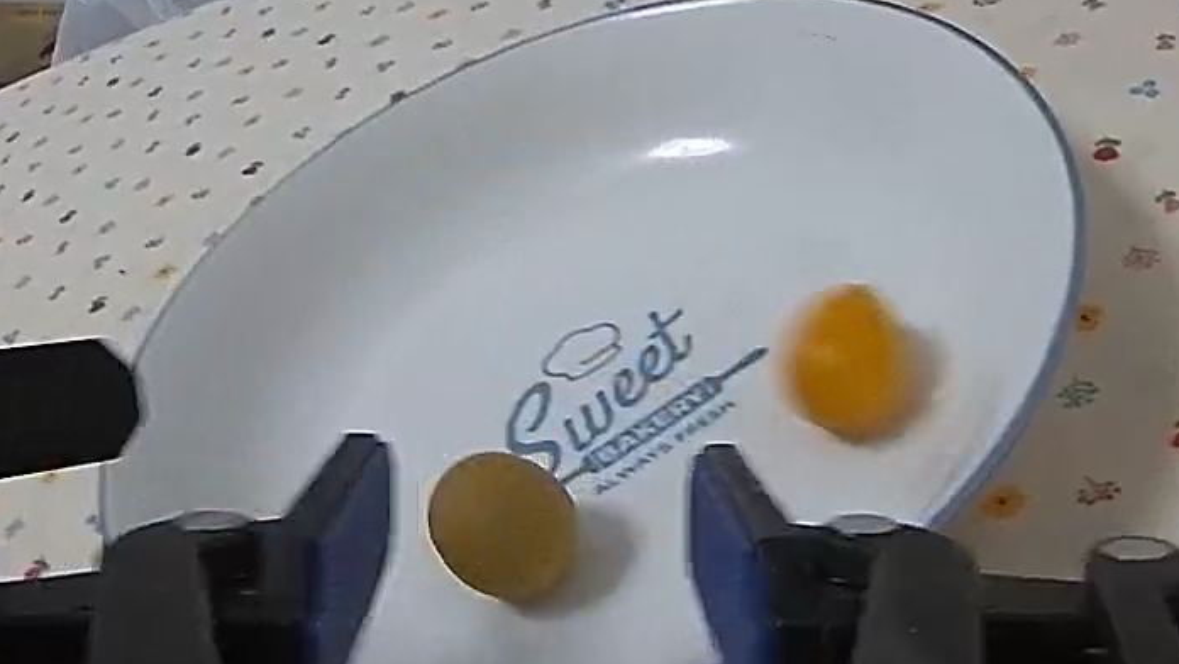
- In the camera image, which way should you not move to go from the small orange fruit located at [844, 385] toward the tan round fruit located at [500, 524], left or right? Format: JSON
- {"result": "right"}
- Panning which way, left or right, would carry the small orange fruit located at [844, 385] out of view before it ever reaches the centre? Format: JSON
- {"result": "left"}
